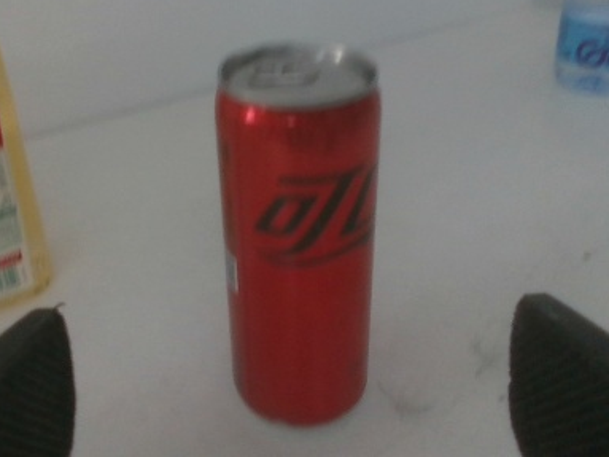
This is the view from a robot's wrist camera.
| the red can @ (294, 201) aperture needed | 5.3 centimetres. |
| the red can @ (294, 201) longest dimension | 14.8 centimetres. |
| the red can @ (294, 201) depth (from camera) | 23.1 centimetres. |
